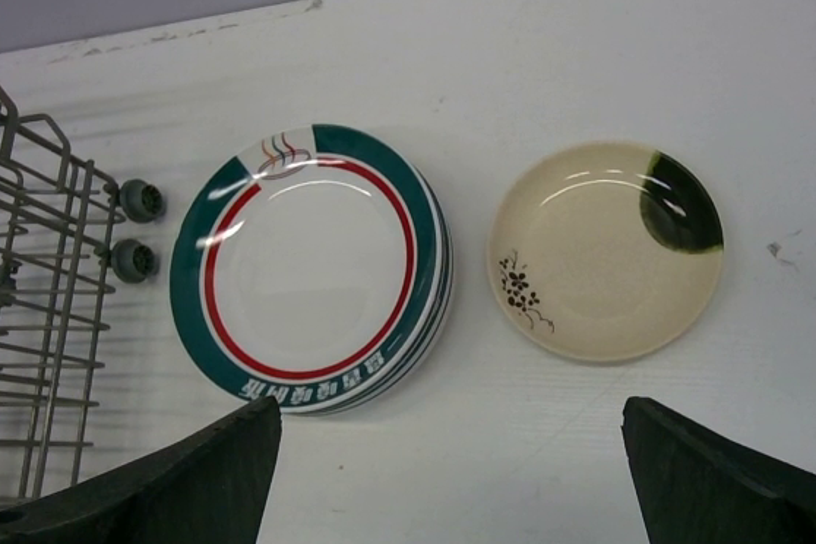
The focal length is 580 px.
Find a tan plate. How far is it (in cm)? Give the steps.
Location: (609, 253)
Edges: (489, 252), (723, 252)
Size in the image = 723 - 489 = 234 px
Actual size ≈ 14.9 cm
Depth = focal length * actual size / size in the image = 580 * 14.9 / 234 = 36.9 cm
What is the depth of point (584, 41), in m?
0.425
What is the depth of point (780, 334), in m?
0.353
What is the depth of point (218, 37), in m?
0.507
